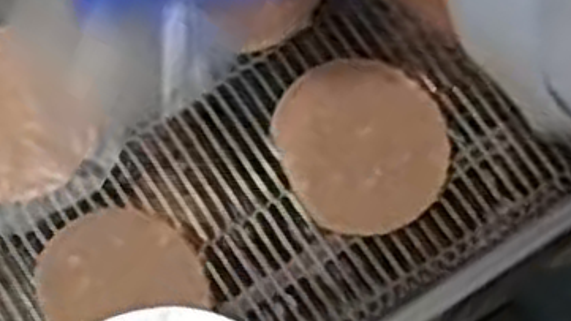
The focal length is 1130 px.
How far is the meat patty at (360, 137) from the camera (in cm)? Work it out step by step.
Endpoints: (273, 147), (453, 147)
Real size ≈ 8.7 cm
Apparent size = 453 - 273 = 180 px
Depth = focal length × real size / apparent size = 1130 × 8.7 / 180 = 54.6 cm
